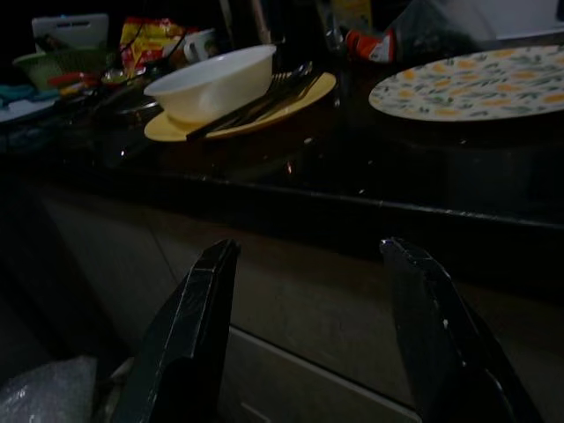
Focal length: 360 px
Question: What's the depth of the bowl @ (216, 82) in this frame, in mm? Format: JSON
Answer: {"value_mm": 347}

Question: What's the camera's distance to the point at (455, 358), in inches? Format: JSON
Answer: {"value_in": 2.6}

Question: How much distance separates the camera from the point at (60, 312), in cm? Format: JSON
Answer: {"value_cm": 81.6}

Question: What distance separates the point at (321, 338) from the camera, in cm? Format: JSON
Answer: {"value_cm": 35.4}

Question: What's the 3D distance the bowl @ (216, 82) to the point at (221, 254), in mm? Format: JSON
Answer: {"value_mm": 291}

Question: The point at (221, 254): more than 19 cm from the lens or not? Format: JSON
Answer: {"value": false}

